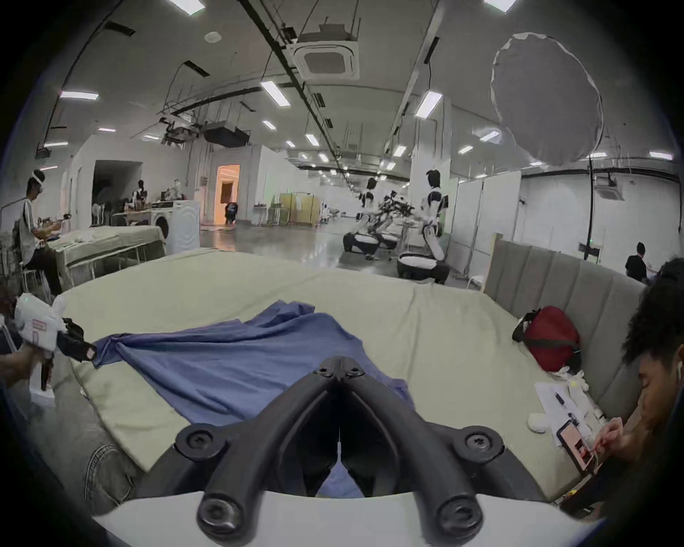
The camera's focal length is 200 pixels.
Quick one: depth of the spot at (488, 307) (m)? 0.82 m
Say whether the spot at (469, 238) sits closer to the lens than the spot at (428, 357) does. nope
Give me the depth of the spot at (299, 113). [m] 5.78 m
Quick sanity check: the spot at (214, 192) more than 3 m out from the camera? yep
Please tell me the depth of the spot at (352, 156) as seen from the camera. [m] 7.67 m
